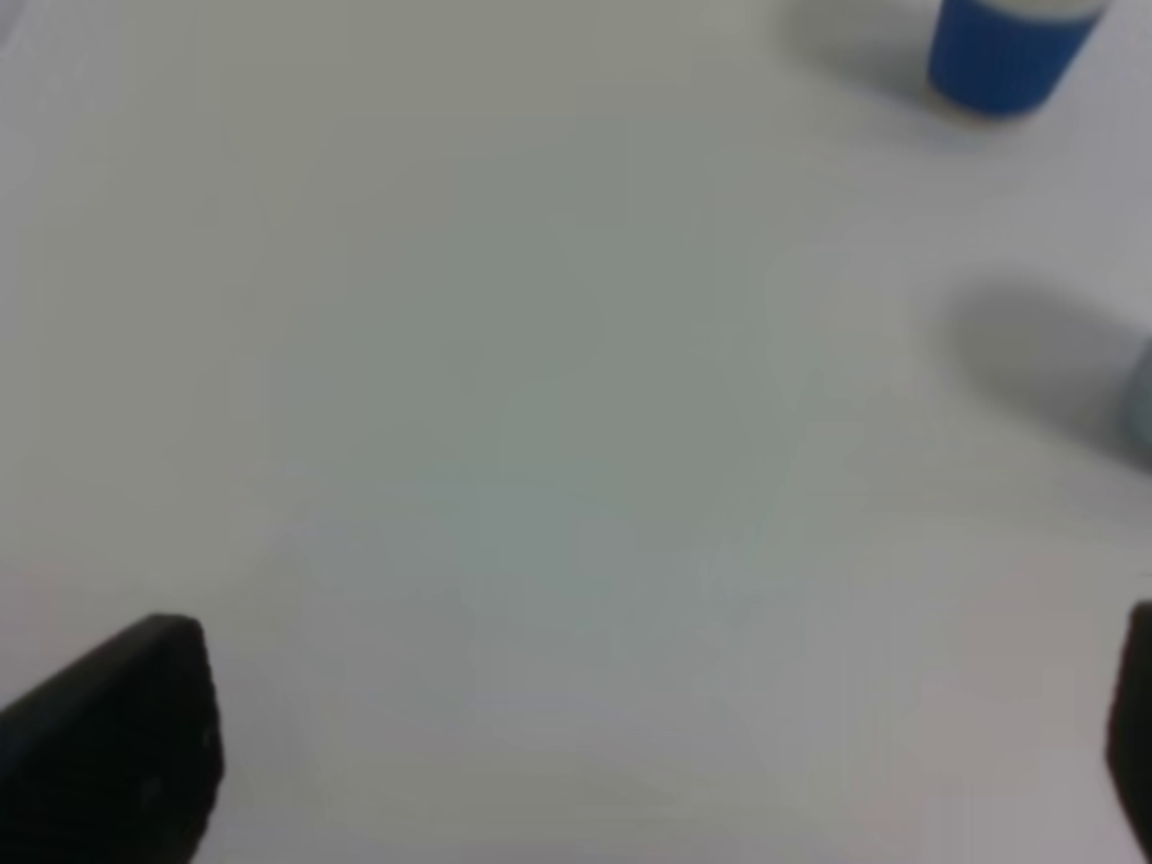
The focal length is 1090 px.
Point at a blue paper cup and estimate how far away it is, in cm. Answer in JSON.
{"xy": [1001, 53], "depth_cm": 50.8}
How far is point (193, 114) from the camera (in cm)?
58.1
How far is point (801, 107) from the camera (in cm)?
57.4
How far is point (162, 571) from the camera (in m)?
0.41
